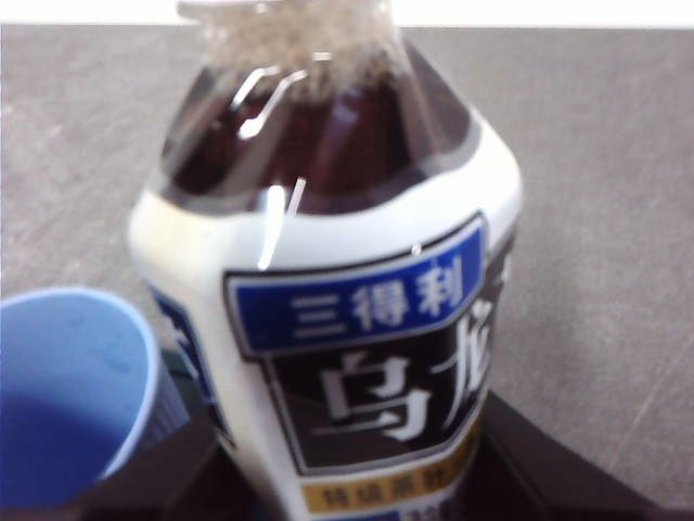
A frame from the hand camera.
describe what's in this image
A bottle of dark tea with a white, blue and black Chinese label is up close in front of the camera, with a light blue cup to its left on a grey surface.
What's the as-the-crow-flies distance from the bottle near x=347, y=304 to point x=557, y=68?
approximately 17.8 inches
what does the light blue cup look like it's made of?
Probably plastic
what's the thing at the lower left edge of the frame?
It's a light blue cup, partly cut off by the edge of the frame.
